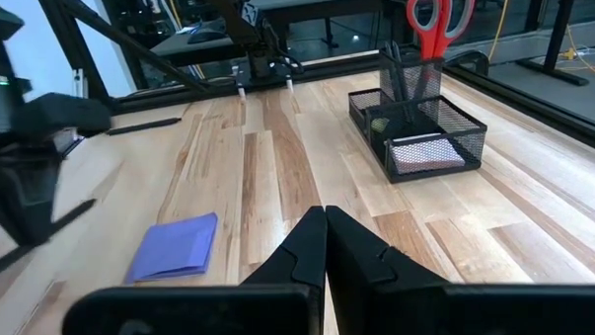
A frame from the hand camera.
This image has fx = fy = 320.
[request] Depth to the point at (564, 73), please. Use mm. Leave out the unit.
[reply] 2571
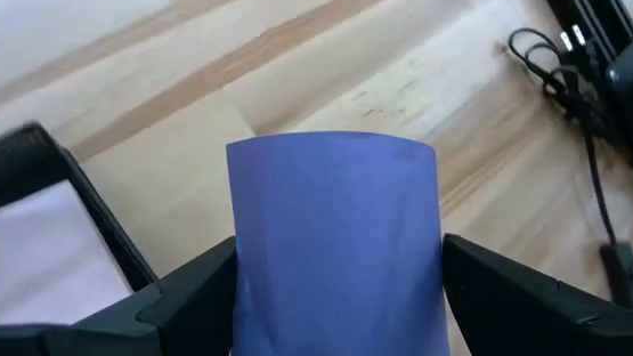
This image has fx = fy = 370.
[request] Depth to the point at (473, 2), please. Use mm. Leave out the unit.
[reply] 326
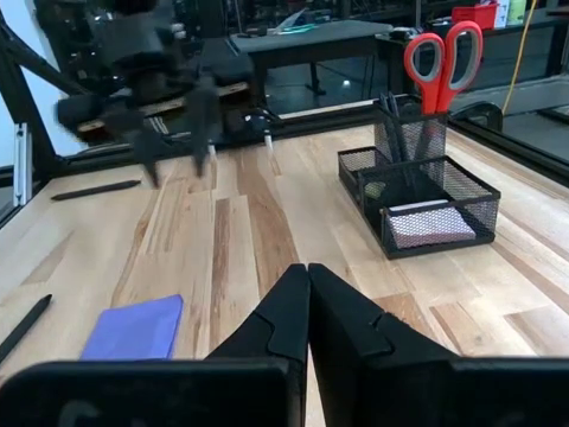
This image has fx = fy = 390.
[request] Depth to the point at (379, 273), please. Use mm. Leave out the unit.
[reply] 352
